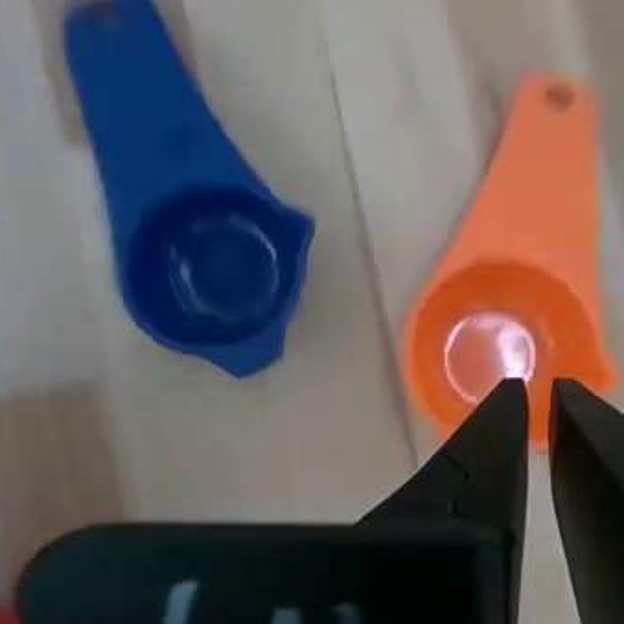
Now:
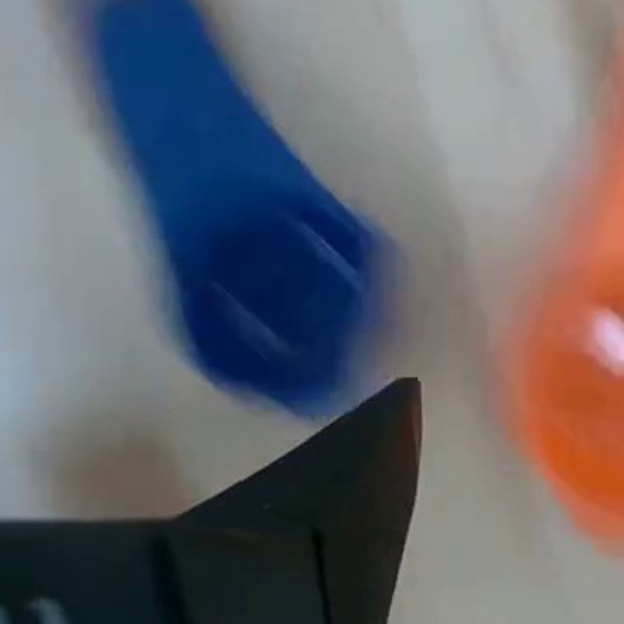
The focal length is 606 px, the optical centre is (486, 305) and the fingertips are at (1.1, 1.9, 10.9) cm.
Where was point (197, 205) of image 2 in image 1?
[151, 200]
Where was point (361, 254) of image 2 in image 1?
[288, 240]
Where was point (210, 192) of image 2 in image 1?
[165, 185]
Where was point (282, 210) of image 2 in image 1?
[224, 206]
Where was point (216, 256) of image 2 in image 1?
[163, 238]
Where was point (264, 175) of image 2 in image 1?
[212, 174]
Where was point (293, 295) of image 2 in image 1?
[227, 272]
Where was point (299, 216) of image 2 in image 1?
[239, 209]
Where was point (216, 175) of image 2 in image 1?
[171, 172]
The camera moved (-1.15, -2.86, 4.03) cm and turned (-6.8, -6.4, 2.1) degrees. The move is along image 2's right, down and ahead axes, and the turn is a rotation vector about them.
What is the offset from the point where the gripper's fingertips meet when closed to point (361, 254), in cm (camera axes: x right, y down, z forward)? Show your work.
Match in image 1: (288, 240)
Lens distortion: small
With the camera's turn undone = (288, 240) rotated by (6.8, 6.4, -2.1) degrees = (354, 175)
Parallax in y = 175 - 254 = -79 px
Pixels from centre = 175 - 305 = -130 px
Depth = (focal length * move down - pixels from centre * move ahead) / parallax = (606 * (-2.86) - (-130) * 4.03) / (-79) = (-1733.16 - (-523.9)) / (-79) = -1209.26 / (-79) = 15.3 cm
Right of the camera = (x - centre x) * depth / focal length = (361 - 486) * 15.3 / 606 = -3.2 cm
Down from the camera = (y - centre y) * depth / focal length = (254 - 305) * 15.3 / 606 = -1.3 cm
Offset = (right, down, depth) - fingertips = (-3.2, -1.3, 15.3) - (1.1, 1.9, 10.9) = (-4.3, -3.2, 4.4) cm
Would closing now pinch that exact spot? no
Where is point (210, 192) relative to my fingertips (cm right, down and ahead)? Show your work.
Match in image 1: (165, 185)
Lens distortion: small
With the camera's turn undone = (165, 185) rotated by (6.8, 6.4, -2.1) degrees = (234, 127)
Parallax in y = 127 - 192 = -65 px
Pixels from centre = 127 - 305 = -178 px
Depth = (focal length * move down - pixels from centre * move ahead) / parallax = (606 * (-2.86) - (-178) * 4.03) / (-65) = (-1733.16 - (-717.34)) / (-65) = -1015.82 / (-65) = 15.6 cm
Right of the camera = (x - centre x) * depth / focal length = (210 - 486) * 15.6 / 606 = -7.1 cm
Down from the camera = (y - centre y) * depth / focal length = (192 - 305) * 15.6 / 606 = -2.9 cm
Offset = (right, down, depth) - fingertips = (-7.1, -2.9, 15.6) - (1.1, 1.9, 10.9) = (-8.2, -4.8, 4.7) cm
Would closing now pinch that exact spot? no
